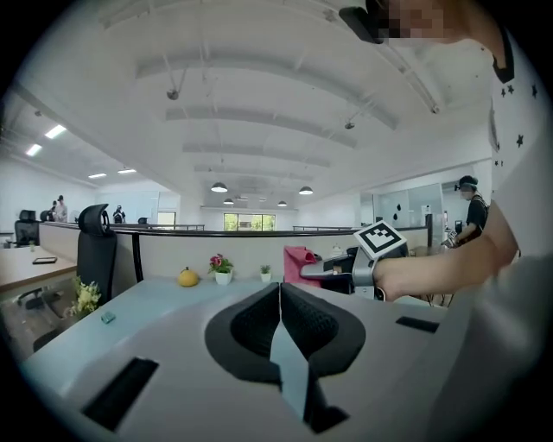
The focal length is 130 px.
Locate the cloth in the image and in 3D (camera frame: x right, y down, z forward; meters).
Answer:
[297, 264], at (0.042, 0.094, 0.262)

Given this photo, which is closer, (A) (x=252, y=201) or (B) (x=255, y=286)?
(B) (x=255, y=286)

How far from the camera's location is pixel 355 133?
306.8cm

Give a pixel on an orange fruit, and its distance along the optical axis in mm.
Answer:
(188, 277), 525 mm

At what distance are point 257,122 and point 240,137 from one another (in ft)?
3.221

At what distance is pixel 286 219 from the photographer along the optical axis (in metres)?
7.007

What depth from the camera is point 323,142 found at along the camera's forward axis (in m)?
3.623

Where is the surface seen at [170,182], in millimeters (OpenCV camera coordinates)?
(-3258, -1129, 3261)

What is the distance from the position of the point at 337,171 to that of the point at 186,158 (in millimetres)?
5601

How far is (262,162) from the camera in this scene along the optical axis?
476.1 centimetres

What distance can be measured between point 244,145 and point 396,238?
15.277 ft

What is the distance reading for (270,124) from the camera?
9.314 ft

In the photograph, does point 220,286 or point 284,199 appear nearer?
point 220,286

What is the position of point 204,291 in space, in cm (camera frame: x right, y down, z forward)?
(-32.9, 32.5, 50.1)

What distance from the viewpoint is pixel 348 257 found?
19.7 centimetres

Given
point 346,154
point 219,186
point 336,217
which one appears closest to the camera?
point 219,186

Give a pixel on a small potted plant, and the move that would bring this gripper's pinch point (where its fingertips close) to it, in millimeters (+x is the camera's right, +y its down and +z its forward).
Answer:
(222,268), offset (-274, 182, 473)

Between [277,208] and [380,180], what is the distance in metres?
4.828

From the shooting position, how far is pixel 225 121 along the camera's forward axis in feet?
8.728

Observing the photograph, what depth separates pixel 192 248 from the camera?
2.014 ft
